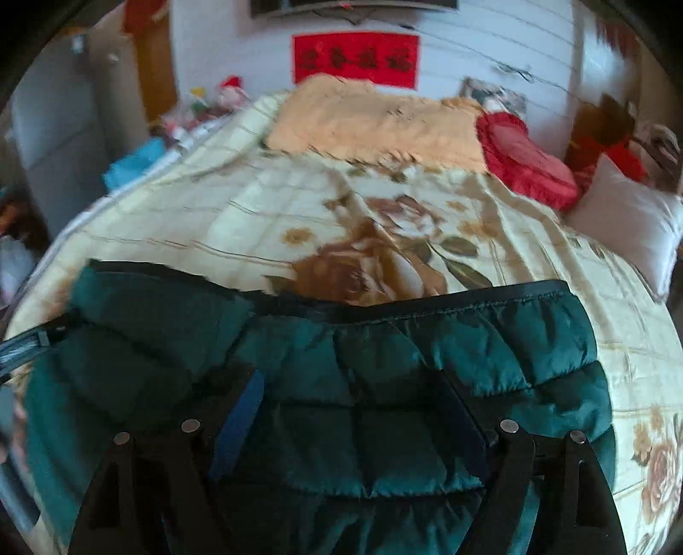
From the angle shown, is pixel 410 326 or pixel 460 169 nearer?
pixel 410 326

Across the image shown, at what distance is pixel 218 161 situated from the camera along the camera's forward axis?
0.620m

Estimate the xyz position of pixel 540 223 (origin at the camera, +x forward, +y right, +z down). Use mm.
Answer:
(372, 364, -147)

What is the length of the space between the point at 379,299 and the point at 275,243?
150mm

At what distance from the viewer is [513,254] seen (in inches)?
11.46

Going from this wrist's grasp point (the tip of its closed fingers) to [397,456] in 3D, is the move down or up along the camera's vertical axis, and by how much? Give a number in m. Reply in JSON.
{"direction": "down", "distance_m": 0.026}

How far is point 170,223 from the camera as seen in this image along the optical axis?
0.368 meters

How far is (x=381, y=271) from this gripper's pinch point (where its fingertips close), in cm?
16.5

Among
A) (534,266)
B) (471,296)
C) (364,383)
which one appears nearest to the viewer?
(364,383)

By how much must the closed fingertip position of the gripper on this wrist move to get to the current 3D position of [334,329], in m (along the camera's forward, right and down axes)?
(0.009, -0.006, -0.022)

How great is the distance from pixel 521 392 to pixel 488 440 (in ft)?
0.210

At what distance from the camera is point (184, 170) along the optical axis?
0.560 metres

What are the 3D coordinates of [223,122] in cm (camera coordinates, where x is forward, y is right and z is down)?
(67.4, -41.1, -61.8)

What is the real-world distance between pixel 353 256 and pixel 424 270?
81 mm

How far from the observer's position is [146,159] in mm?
614

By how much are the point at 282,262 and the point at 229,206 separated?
6.34 inches

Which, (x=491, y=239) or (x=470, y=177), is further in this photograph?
(x=470, y=177)

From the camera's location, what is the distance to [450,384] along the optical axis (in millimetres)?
97

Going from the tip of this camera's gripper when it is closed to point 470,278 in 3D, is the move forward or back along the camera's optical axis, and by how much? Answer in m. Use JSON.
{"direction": "forward", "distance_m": 0.141}

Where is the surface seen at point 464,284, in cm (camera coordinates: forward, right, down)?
(26.3, 13.0, -1.9)

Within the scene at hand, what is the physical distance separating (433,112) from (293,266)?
725mm

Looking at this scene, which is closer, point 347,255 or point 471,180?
point 347,255

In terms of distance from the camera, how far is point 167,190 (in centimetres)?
47.0

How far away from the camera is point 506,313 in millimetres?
131

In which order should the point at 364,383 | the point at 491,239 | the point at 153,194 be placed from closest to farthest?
the point at 364,383, the point at 491,239, the point at 153,194

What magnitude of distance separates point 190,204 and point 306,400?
18.06 inches

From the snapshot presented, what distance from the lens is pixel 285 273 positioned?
27.7 cm
